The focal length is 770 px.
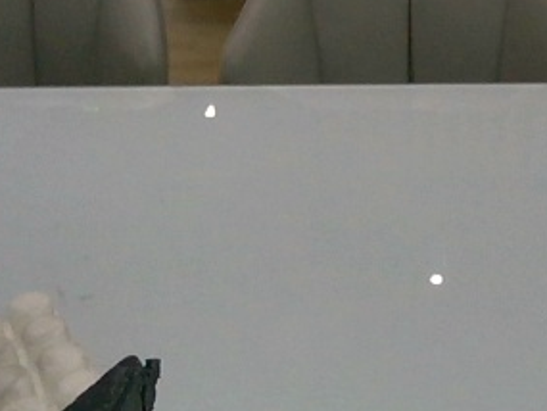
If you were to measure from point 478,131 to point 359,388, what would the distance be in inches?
15.19

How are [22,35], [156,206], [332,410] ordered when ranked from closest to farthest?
[332,410] → [156,206] → [22,35]

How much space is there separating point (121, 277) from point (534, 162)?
38.9 centimetres

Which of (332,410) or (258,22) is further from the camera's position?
(258,22)

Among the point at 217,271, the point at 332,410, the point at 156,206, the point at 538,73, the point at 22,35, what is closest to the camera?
the point at 332,410

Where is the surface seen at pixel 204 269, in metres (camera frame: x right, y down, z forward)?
(-0.051, 0.049, 0.597)

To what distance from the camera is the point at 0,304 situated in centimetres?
58.1

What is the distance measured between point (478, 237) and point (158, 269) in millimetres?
253

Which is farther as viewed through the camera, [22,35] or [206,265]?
[22,35]

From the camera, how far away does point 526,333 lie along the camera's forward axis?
0.50 metres

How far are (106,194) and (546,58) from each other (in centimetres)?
55.5

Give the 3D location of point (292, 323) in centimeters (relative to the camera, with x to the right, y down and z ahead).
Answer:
(1.4, 8.1, 53.2)

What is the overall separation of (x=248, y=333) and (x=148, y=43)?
57.5 centimetres

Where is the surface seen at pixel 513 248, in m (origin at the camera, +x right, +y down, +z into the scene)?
(0.189, 0.034, 0.586)

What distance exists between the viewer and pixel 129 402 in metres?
0.10

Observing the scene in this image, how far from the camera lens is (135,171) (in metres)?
0.75

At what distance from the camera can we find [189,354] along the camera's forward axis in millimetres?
514

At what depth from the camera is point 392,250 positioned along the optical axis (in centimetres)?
59.8

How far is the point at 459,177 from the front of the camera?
27.21 inches

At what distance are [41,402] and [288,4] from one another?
661mm

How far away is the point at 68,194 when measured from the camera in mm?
718

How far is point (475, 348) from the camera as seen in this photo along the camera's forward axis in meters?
0.49

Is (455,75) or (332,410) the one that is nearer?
(332,410)
